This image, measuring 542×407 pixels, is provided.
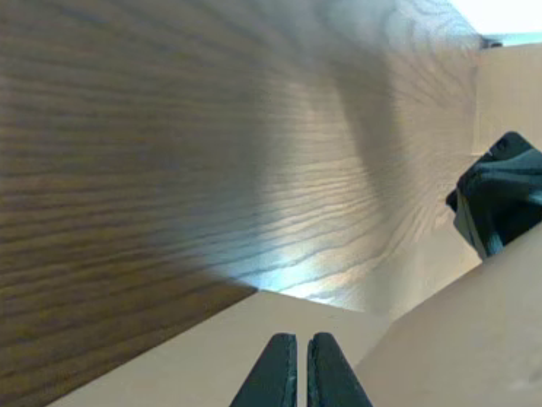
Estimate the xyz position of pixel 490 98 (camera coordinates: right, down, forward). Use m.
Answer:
(0.439, -0.210, 0.915)

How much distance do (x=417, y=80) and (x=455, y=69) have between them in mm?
223

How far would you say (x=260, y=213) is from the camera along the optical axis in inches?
12.79

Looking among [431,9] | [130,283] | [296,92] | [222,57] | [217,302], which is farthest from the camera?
[431,9]

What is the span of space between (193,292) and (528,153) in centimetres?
21.7

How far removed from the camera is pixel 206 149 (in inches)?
10.65

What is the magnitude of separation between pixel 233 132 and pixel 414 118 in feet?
1.271

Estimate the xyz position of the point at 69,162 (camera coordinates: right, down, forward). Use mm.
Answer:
(-83, -17, 200)

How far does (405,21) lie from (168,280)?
434 mm

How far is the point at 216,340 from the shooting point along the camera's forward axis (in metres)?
0.256

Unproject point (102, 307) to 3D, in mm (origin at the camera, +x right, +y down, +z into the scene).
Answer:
(-77, 47, 224)

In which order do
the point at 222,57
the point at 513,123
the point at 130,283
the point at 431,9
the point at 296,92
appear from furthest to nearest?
the point at 513,123
the point at 431,9
the point at 296,92
the point at 222,57
the point at 130,283

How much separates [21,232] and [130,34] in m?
0.098

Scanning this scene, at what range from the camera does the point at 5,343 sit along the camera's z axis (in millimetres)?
187

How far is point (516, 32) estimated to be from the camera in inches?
34.54

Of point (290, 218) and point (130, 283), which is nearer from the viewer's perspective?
point (130, 283)

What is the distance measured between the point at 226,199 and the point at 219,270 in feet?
0.144

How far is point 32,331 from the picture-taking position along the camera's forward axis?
0.641 feet

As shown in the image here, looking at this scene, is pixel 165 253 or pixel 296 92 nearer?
pixel 165 253

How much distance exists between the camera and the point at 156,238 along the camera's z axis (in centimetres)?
24.7

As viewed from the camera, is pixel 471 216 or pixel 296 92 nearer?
pixel 471 216

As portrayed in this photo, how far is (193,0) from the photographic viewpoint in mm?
247

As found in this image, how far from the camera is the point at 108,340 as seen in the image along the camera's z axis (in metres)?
0.228
